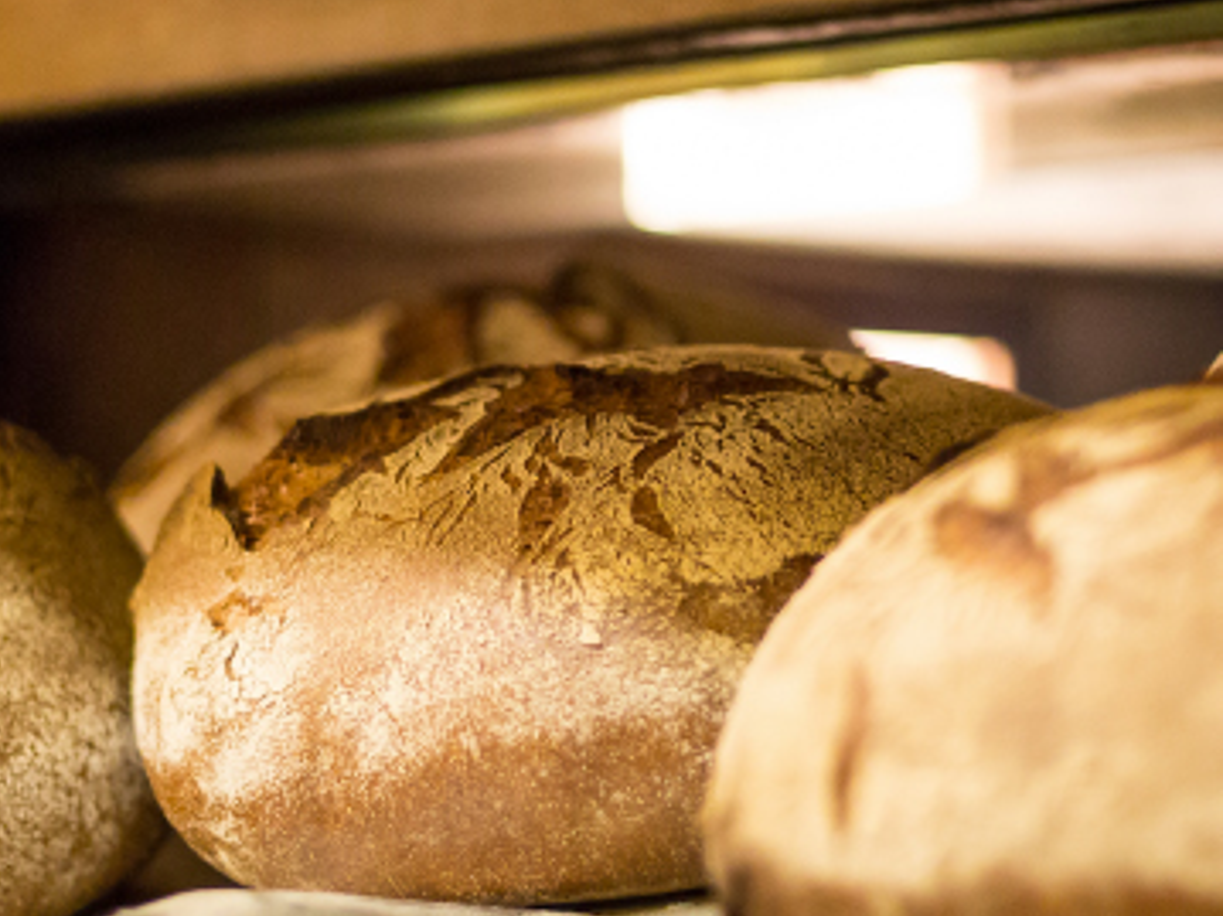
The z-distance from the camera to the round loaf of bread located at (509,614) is 0.607 metres.
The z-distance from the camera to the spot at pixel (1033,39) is 0.761 metres.
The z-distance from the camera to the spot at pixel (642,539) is 0.608 metres.
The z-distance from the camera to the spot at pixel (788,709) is 0.526 metres.
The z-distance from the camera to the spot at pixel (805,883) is 0.513 metres.
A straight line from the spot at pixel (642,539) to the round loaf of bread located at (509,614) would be 0.041 metres long.
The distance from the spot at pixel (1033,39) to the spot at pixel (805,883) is 0.371 metres.
